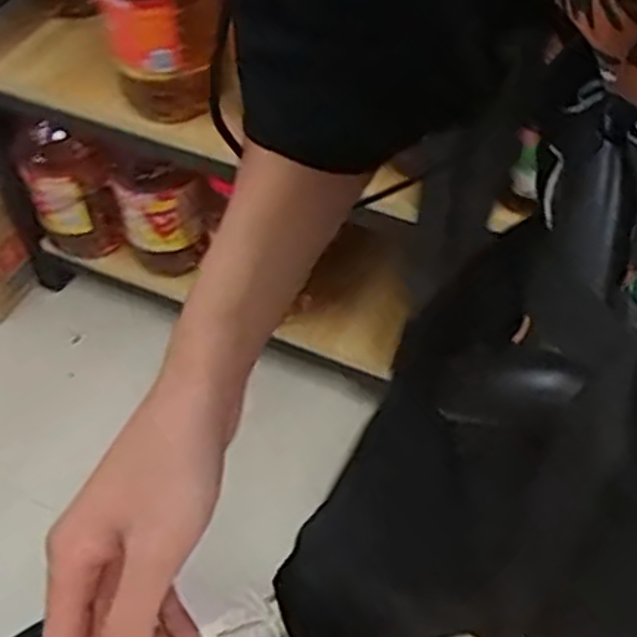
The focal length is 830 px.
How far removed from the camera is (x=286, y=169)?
0.40 metres

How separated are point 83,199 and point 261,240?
0.98 metres

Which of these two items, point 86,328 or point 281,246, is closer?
point 281,246

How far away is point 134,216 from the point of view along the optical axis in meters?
1.26

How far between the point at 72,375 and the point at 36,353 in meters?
0.08

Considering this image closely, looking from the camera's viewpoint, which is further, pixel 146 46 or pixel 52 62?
pixel 52 62

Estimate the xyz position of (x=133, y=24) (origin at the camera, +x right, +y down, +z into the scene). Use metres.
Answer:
(-0.222, -0.352, 0.955)

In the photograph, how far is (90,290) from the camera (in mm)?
1565

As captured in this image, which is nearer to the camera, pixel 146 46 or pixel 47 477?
pixel 146 46

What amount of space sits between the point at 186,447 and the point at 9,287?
1.23m

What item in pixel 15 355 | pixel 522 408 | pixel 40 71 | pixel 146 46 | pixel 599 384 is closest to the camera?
pixel 599 384

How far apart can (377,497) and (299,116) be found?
0.40 m

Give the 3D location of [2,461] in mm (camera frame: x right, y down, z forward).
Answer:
(-535, 235, 1448)

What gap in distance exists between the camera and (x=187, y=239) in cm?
130.8

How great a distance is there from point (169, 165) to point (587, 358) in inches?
37.41

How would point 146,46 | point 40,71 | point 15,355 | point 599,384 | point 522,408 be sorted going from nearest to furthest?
1. point 599,384
2. point 522,408
3. point 146,46
4. point 40,71
5. point 15,355

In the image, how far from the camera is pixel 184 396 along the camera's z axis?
1.241 feet

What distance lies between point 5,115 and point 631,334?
110.0 centimetres

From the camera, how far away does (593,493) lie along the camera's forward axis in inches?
13.54

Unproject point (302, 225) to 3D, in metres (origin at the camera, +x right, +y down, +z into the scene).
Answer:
(-0.008, -0.047, 0.409)

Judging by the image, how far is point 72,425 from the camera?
149.2 centimetres

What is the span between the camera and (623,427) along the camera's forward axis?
1.108 feet

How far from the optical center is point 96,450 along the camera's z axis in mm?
1514
